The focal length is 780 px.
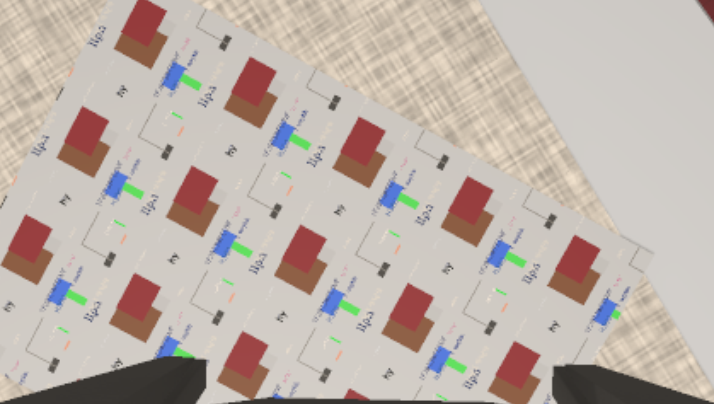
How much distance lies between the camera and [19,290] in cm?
39.4

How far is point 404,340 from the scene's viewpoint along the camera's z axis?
392 millimetres

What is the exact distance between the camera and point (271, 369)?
395 millimetres

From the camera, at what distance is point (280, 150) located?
1.264 feet

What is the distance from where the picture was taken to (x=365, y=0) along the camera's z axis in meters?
0.378

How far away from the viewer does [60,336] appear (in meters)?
0.396

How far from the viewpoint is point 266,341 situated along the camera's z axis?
0.394 meters

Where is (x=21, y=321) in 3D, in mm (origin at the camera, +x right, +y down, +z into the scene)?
(-168, 60, 396)

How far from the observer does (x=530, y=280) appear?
38.8 centimetres

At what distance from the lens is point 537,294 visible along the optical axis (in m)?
0.389

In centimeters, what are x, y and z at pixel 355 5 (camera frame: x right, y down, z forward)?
(-0.1, -9.6, 37.9)
